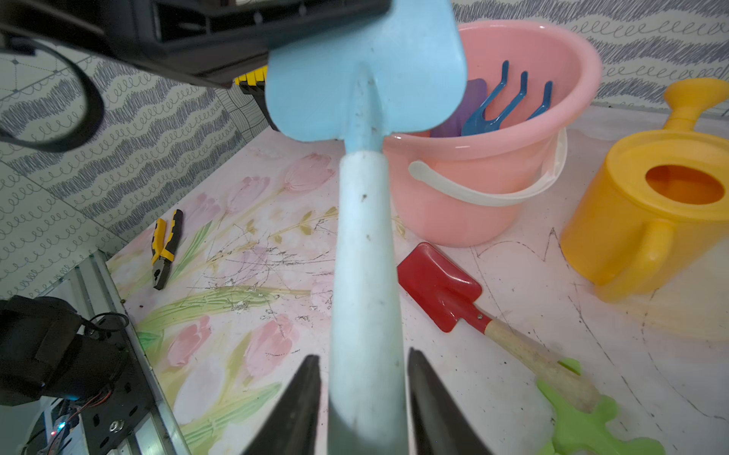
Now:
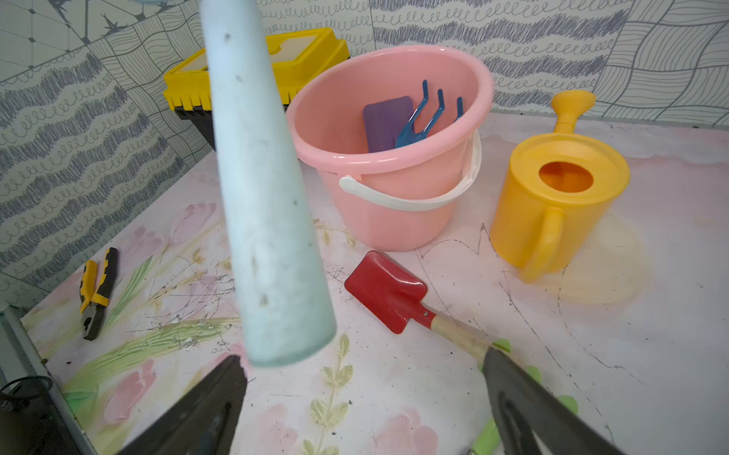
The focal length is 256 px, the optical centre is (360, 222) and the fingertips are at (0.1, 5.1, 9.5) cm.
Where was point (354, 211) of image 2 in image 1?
[410, 198]
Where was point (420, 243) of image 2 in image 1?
[478, 241]
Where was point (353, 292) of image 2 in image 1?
[400, 282]
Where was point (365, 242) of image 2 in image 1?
[416, 232]
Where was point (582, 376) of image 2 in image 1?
[668, 419]
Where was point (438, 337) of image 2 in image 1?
[492, 343]
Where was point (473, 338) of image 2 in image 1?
[535, 352]
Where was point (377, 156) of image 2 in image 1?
[453, 142]
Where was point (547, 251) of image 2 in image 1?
[646, 269]
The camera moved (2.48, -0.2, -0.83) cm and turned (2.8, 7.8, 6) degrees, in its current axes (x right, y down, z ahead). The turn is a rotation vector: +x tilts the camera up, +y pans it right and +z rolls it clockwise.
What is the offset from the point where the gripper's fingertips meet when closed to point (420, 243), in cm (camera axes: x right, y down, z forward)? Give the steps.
In image 1: (478, 241)
Lens distortion: small
With the camera's turn undone = (478, 241) rotated by (-2.8, -7.8, -6) degrees = (440, 242)
Disparity in x = 440 − 420 = 20 px
Pixels from centre = 440 − 360 = 80 px
Depth = (focal length × move right − pixels from centre × move ahead) ÷ disparity = (256 × 2.48 − 80 × (-0.83)) ÷ 20 = (634.88 − (-66.4)) ÷ 20 = 701.28 ÷ 20 = 35.1 cm
Right of the camera ≈ 8.2 cm
Down from the camera ≈ 2.7 cm
From the fingertips = (right, down, depth) − fingertips = (8.2, 2.7, 35.1) − (0.1, 5.1, 9.5) = (8.1, -2.4, 25.6) cm
Is that point where the fingertips would close? no
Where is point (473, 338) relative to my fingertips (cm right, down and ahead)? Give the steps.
In image 1: (535, 352)
Lens distortion: small
With the camera's turn undone = (535, 352) rotated by (-2.8, -7.8, -6) degrees = (503, 340)
Disparity in x = 503 − 473 = 30 px
Pixels from centre = 503 − 360 = 143 px
Depth = (focal length × move right − pixels from centre × move ahead) ÷ disparity = (256 × 2.48 − 143 × (-0.83)) ÷ 30 = (634.88 − (-118.69)) ÷ 30 = 753.57 ÷ 30 = 25.1 cm
Right of the camera ≈ 11.1 cm
Down from the camera ≈ 10.7 cm
From the fingertips = (right, down, depth) − fingertips = (11.1, 10.7, 25.1) − (0.1, 5.1, 9.5) = (11.0, 5.6, 15.6) cm
Is that point where the fingertips would close? no
